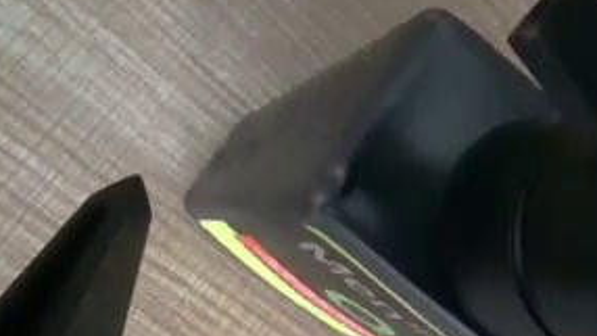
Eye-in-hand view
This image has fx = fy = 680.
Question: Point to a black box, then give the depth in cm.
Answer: x=362, y=253, 9.3 centimeters

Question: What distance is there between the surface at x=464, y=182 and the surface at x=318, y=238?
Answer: The distance is about 2.2 centimeters.

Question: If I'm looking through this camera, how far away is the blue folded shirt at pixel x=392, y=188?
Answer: I can't see the blue folded shirt here.

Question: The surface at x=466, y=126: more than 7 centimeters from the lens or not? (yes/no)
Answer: Yes.

